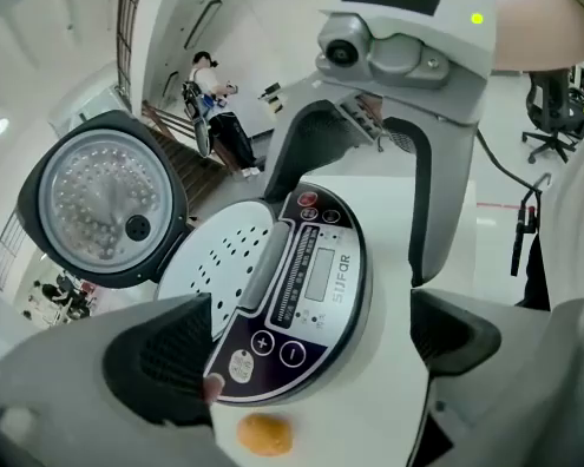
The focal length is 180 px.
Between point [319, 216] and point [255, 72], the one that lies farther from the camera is point [255, 72].
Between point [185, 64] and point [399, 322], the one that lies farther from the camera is point [185, 64].
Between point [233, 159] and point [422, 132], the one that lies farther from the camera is point [233, 159].
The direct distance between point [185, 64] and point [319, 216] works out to 187.4 inches.
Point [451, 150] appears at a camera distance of 2.9 inches.
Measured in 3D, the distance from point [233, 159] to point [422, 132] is 123.3 inches.
